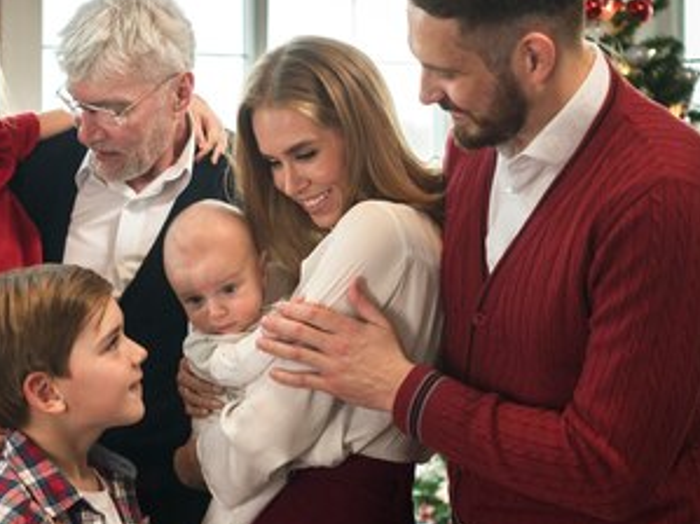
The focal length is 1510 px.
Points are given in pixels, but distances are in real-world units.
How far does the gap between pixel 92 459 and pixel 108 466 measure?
3 centimetres

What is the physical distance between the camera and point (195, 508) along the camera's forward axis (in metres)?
2.36

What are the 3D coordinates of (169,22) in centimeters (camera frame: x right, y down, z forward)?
(-27, -36, 229)

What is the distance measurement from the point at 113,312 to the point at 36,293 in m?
0.11

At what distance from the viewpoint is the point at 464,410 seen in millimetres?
1876

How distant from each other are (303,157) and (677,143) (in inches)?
19.7

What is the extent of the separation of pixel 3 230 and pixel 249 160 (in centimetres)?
43

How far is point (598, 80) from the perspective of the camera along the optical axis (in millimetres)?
1917

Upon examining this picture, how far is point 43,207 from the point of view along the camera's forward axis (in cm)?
242

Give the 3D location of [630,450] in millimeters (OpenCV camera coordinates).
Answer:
(333, 224, 1813)

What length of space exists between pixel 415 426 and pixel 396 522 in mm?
260

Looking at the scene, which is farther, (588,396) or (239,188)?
(239,188)

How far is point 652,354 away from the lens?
179cm

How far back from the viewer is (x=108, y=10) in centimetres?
225

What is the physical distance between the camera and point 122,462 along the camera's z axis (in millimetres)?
2041

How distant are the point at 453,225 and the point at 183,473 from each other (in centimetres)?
57

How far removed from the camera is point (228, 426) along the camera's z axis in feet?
6.60

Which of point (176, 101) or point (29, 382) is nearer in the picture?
point (29, 382)

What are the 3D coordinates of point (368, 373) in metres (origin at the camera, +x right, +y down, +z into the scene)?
(0.02, 0.14, 1.92)

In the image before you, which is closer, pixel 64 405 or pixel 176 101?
pixel 64 405

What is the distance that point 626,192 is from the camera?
1812 mm
